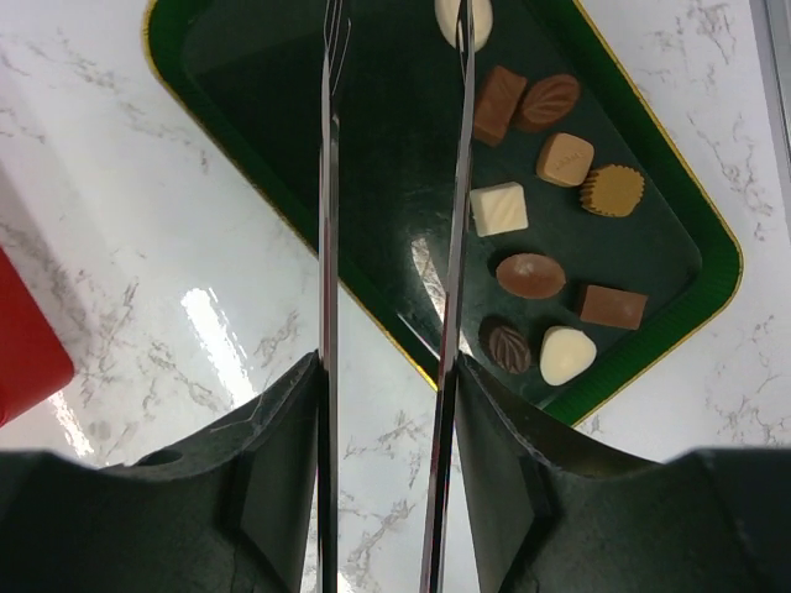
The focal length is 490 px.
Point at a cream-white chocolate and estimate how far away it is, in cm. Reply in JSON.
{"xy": [498, 204], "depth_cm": 25.7}
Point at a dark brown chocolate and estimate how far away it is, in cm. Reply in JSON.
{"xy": [611, 308], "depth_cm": 27.2}
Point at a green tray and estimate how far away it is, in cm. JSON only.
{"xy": [240, 61], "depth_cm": 25.1}
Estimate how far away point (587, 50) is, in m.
0.247
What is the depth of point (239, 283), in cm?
27.7
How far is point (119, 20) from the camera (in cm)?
24.6
